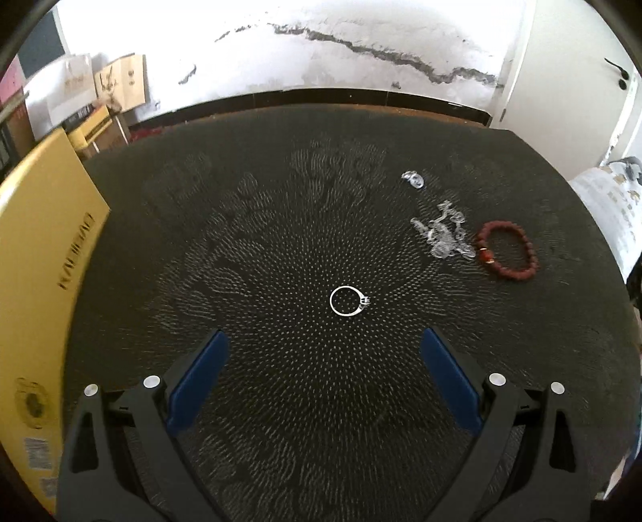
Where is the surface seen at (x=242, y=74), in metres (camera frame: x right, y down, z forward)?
(-0.440, -1.022, 1.021)

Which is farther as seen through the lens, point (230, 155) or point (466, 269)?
point (230, 155)

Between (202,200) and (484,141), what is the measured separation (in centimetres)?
36.4

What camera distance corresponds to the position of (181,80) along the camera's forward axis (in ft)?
3.11

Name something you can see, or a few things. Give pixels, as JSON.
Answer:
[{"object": "silver ring", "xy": [348, 300]}]

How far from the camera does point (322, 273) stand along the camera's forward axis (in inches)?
5.91

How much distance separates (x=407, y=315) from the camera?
0.14 meters

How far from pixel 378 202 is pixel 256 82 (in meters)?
1.37

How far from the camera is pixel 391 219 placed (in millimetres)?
175

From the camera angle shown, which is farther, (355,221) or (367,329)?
(355,221)

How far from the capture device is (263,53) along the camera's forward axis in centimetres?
93.5

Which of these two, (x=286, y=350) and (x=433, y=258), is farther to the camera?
(x=433, y=258)

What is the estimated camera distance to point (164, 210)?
7.01 inches

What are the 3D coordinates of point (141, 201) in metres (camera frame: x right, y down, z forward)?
(-0.172, -0.056, 0.185)

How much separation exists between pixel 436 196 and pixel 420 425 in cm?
17.6

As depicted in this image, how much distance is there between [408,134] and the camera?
0.25 m

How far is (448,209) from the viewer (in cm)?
18.3

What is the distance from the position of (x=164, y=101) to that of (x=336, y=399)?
1677mm
